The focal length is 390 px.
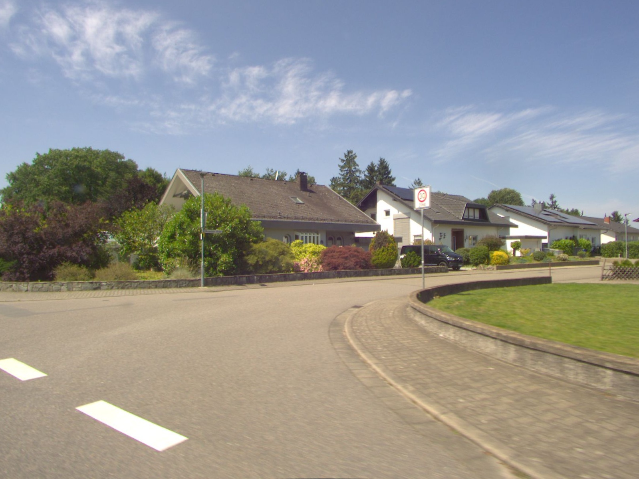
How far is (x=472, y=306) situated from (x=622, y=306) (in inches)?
135

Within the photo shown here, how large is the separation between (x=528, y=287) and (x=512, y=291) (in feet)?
6.89

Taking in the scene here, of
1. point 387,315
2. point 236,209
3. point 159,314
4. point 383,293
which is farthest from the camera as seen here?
point 236,209

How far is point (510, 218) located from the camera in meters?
52.9

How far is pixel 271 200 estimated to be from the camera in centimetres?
2888

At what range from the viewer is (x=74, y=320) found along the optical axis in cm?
885

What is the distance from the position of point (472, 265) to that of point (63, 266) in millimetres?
28125

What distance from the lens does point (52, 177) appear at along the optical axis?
79903 millimetres

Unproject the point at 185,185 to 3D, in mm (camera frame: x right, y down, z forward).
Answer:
(-10287, -4005, 30230)

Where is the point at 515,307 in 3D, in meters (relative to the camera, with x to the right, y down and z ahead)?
(4.92, 1.64, 9.75)

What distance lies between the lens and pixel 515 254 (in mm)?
39122

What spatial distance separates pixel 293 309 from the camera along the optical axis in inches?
409

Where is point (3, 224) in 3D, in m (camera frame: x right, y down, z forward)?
(-15.57, -0.69, 19.48)

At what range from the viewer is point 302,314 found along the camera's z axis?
963cm

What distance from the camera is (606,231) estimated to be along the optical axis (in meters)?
62.8

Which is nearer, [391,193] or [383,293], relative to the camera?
[383,293]

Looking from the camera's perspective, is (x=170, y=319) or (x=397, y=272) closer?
(x=170, y=319)

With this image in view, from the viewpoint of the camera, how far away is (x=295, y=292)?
14756 millimetres

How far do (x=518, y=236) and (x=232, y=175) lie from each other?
105ft

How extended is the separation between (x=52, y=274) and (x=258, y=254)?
1011cm

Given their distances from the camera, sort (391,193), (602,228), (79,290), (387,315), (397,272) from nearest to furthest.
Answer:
(387,315) → (79,290) → (397,272) → (391,193) → (602,228)

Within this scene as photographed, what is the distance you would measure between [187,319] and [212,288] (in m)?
8.92

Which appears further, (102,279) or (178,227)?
(178,227)
